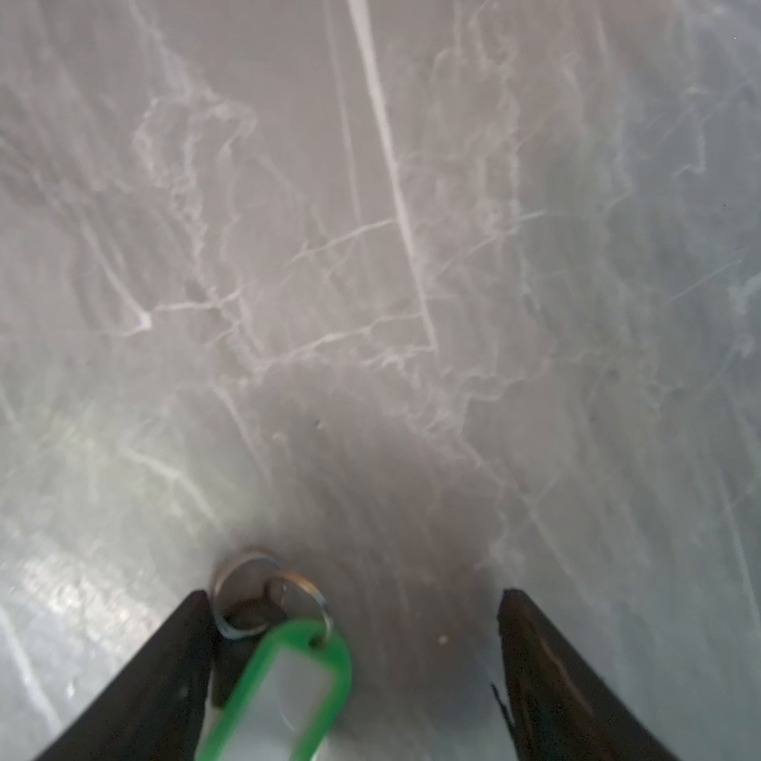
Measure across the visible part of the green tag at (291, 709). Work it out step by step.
Real span: about 2.2 cm
Edge pixels: (239, 680), (327, 729)
Apparent span = sqrt((327 - 239)^2 + (729 - 680)^2) = 101 px
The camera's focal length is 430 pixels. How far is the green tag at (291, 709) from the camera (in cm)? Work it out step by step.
Distance from the camera = focal length * real span / apparent span = 430 * 2.2 / 101 = 9.4 cm
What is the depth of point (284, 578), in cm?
10.0
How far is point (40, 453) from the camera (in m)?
0.099
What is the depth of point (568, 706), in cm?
6.6
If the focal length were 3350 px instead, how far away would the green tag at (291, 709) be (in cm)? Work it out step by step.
Distance from the camera = focal length * real span / apparent span = 3350 * 2.2 / 101 = 73.0 cm
